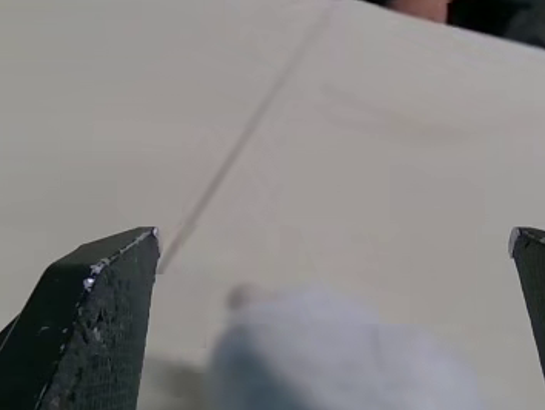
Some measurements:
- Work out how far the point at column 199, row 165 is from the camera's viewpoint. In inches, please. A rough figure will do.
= 12
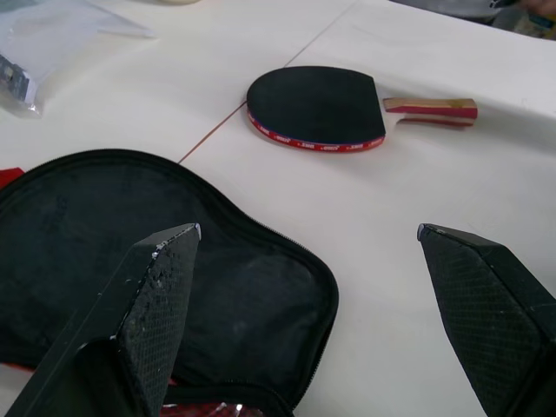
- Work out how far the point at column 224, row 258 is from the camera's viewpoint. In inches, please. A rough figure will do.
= 10
